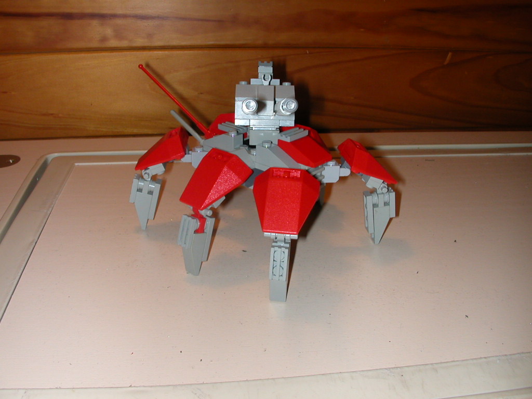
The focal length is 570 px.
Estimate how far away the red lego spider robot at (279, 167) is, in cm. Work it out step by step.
Edges: (131, 185), (396, 183)
Real size ≈ 14.5 cm
Size in pixels = √((396 - 131)² + (185 - 183)²) = 265 px
Depth = focal length × real size / size in pixels = 570 × 14.5 / 265 = 31.2 cm
